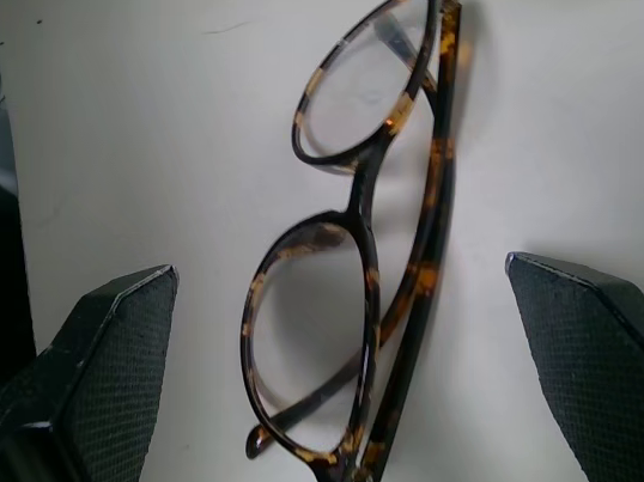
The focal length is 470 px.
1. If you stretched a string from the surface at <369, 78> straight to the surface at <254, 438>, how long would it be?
approx. 4.2 in
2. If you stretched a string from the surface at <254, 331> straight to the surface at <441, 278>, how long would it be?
approx. 2.0 in
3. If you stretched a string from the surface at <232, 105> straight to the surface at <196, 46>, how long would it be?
approx. 1.4 in
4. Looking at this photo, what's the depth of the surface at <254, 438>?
approx. 4.5 in
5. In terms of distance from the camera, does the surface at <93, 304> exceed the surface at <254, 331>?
no
